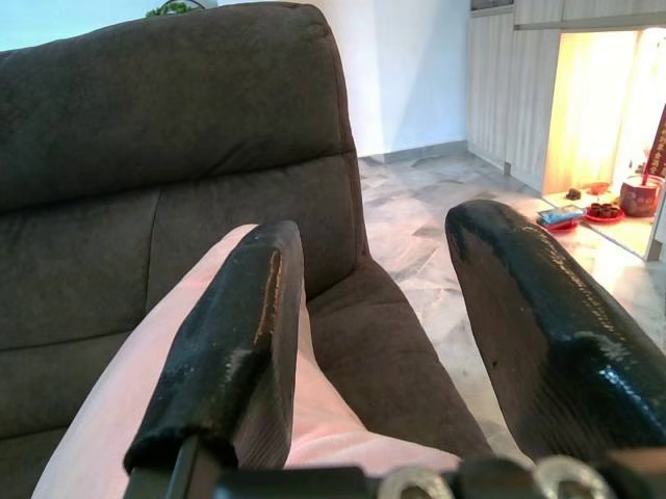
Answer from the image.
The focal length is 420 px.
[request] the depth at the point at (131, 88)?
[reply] Close to 0.519 meters.
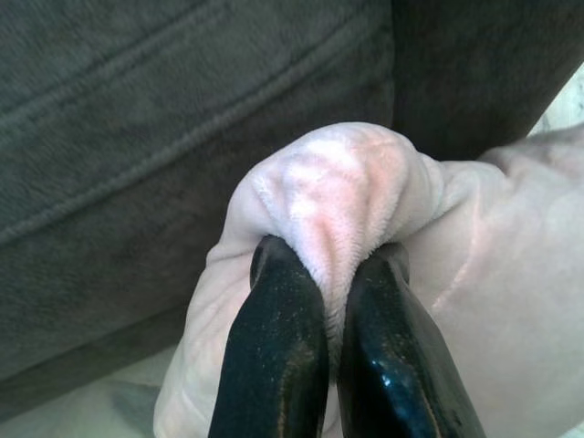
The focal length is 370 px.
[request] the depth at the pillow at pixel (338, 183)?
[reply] Close to 0.076 meters.
